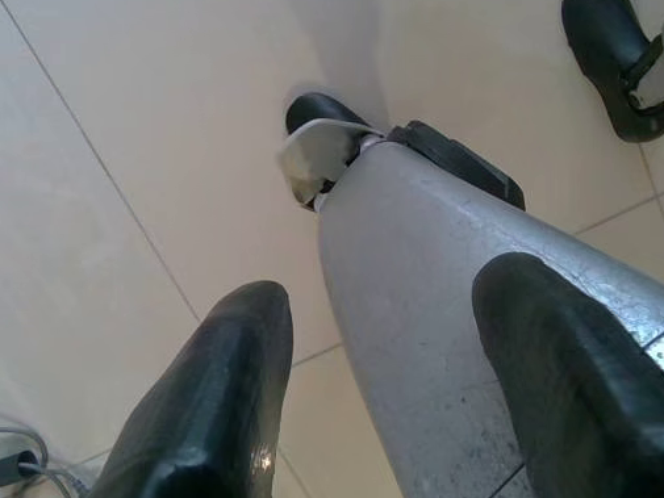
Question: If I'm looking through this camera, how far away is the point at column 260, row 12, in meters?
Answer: I'd estimate 0.573 meters.

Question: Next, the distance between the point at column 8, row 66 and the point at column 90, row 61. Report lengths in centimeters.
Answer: ~9.4 centimeters

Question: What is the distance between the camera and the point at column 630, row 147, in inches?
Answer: 25.3 inches, roughly.

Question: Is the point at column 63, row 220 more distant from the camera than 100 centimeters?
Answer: no

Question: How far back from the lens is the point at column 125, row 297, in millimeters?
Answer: Roughly 676 millimeters from the viewpoint.

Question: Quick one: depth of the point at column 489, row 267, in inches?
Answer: About 3.9 inches.

